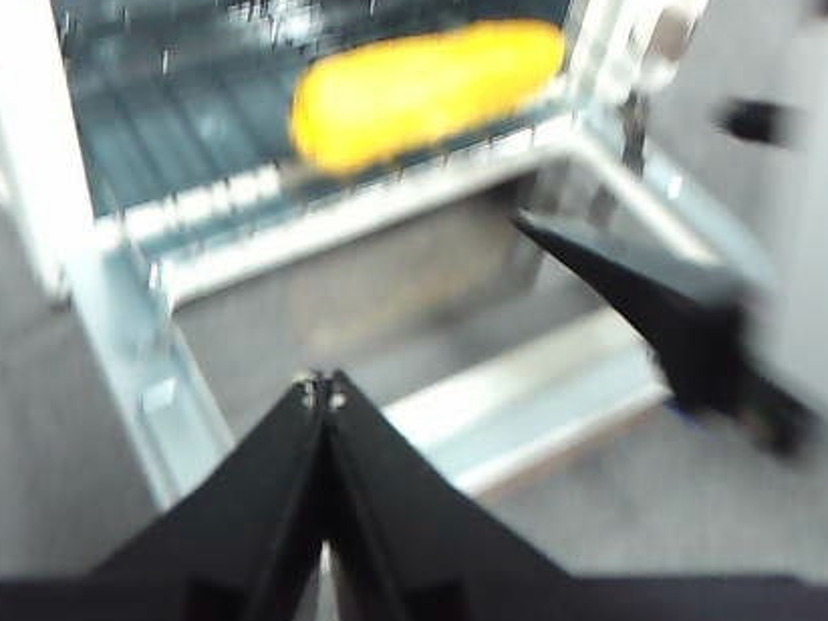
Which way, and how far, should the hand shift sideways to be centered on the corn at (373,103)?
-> right by 0.020 metres
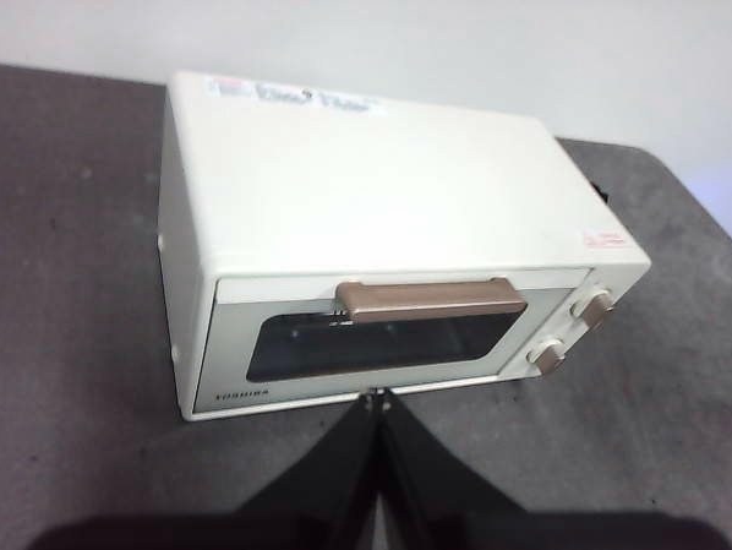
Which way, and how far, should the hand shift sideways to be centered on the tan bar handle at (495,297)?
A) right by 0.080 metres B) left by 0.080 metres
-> A
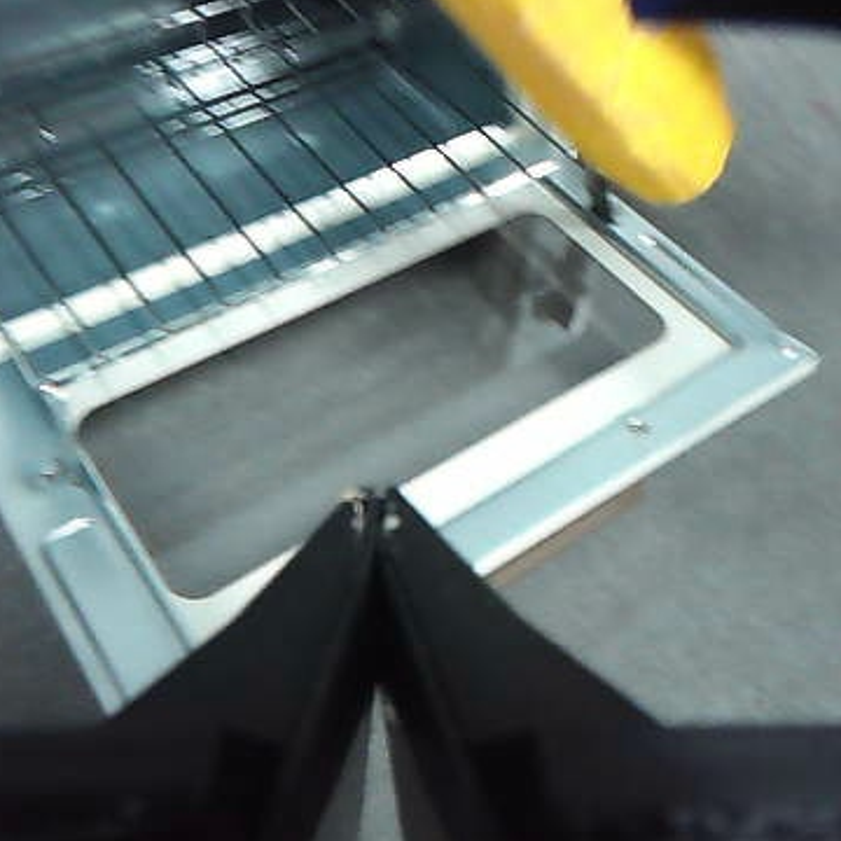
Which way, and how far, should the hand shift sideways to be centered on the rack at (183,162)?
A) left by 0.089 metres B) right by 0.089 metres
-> A
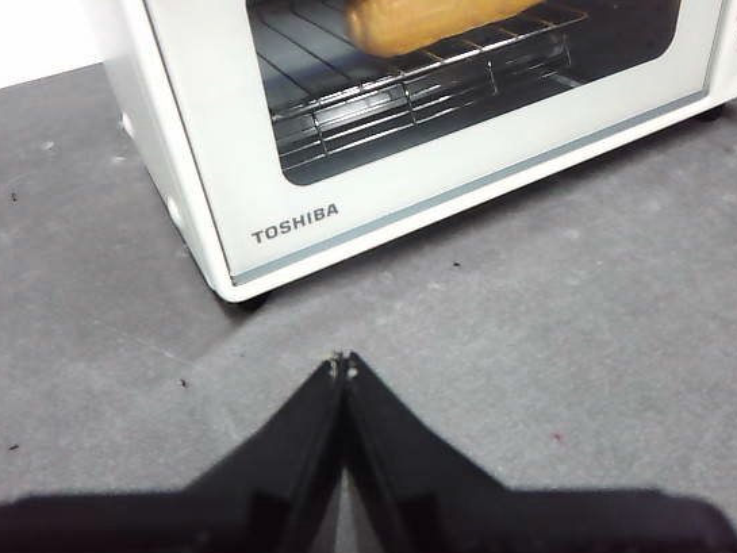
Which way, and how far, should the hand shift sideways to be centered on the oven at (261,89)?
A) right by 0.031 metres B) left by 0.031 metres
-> B
